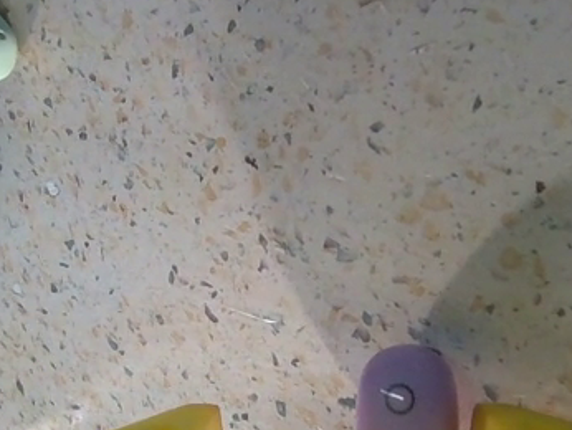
* **measured distance the surface at x=61, y=80 to the surface at x=316, y=200:** 2.6 in
* **measured distance the surface at x=503, y=391 to the surface at x=199, y=118:** 2.7 in
* **measured distance the surface at x=447, y=382 to the surface at x=268, y=210:** 1.6 in
* **the surface at x=316, y=200 camera distance:** 4.1 in
